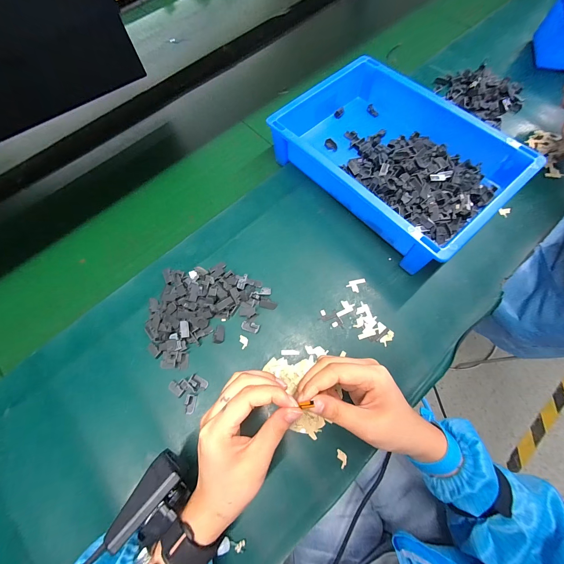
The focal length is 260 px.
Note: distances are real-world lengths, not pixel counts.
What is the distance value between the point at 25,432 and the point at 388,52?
0.849m

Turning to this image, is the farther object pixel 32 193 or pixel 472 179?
pixel 32 193

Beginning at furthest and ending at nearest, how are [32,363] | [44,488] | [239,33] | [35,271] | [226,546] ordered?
[239,33], [35,271], [32,363], [44,488], [226,546]

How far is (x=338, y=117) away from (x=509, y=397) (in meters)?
1.093

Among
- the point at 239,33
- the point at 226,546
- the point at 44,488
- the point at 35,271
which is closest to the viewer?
the point at 226,546

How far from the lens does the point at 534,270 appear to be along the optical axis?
1.665ft

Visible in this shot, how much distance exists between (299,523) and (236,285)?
0.869ft

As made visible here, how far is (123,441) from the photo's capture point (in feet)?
0.980

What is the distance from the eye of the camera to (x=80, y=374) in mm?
322

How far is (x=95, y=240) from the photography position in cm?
39.6

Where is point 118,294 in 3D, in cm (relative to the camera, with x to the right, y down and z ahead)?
(-21.9, 1.7, 35.3)

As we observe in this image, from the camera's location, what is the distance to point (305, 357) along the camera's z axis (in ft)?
1.061

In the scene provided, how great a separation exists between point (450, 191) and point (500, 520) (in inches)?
14.48

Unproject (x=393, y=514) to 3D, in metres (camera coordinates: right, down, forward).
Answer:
(0.153, 0.319, 0.361)

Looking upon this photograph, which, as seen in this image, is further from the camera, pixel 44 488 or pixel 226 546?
pixel 44 488

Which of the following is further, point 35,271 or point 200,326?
point 35,271

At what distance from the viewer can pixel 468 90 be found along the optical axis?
1.448 feet

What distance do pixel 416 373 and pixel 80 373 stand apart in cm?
40.5

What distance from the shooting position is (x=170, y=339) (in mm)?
323

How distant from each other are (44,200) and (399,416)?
1.870 feet

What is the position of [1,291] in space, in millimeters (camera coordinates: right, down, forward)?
(-401, 14, 377)

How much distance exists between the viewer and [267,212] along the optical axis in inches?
15.33

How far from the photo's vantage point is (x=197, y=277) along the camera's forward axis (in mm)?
352
